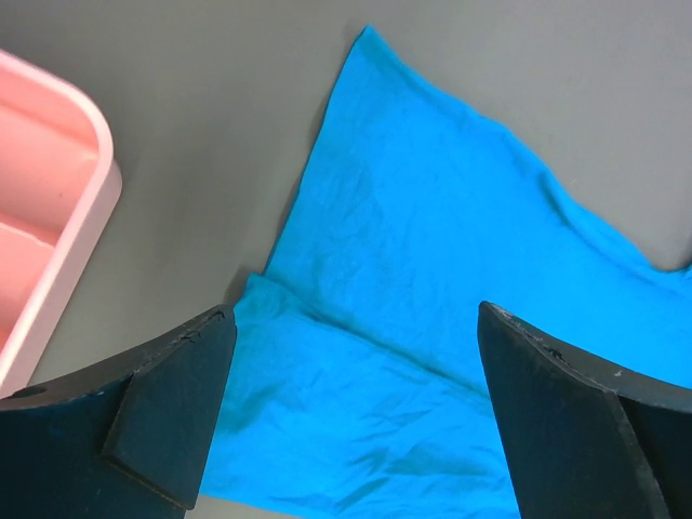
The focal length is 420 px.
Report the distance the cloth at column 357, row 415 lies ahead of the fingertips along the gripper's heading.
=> About 2.5 cm.
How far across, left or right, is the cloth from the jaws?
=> Roughly 0.3 cm to the right for the cloth.
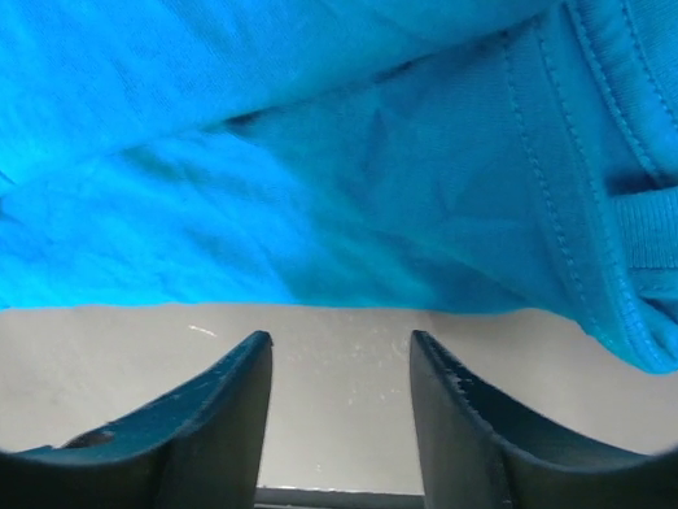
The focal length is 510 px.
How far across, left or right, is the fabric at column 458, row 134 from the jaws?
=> Roughly 2.4 cm to the right for the fabric.
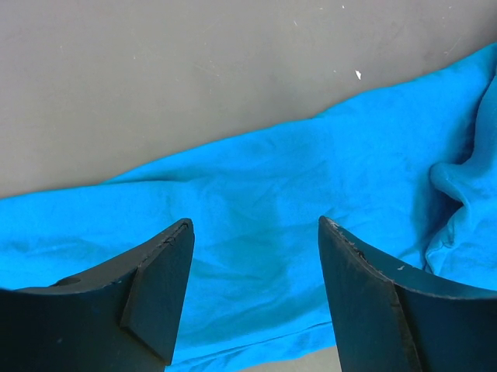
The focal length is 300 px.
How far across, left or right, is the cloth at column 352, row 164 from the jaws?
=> Roughly 6.4 cm to the right for the cloth at column 352, row 164.
